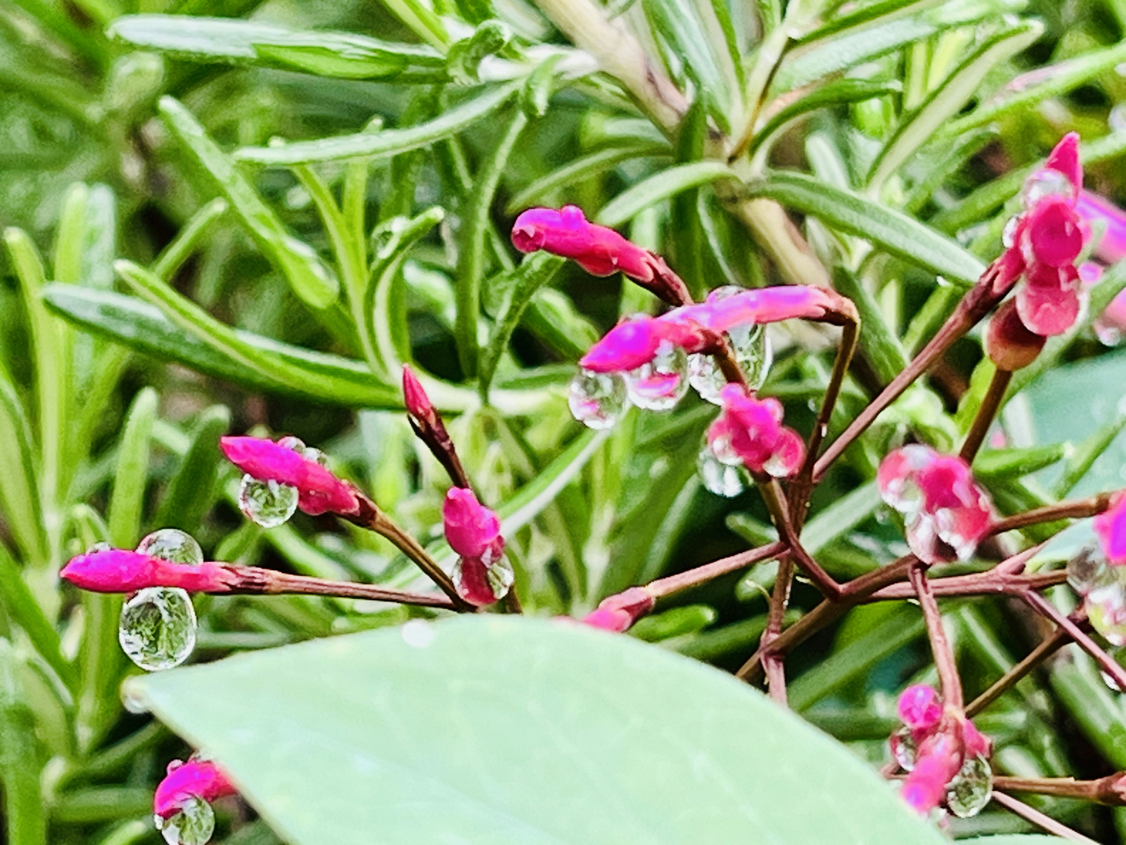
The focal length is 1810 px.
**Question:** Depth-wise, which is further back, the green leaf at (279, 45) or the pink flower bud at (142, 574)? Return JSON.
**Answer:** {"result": "green leaf"}

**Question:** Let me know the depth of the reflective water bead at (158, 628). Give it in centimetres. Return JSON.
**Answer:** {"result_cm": 9.6}

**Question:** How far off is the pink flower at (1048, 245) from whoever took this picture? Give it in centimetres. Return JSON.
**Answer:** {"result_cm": 8.5}

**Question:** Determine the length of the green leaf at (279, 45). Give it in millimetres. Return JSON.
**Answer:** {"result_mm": 21}

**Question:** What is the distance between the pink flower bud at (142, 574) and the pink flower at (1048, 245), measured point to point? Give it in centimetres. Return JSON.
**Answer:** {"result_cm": 4.6}

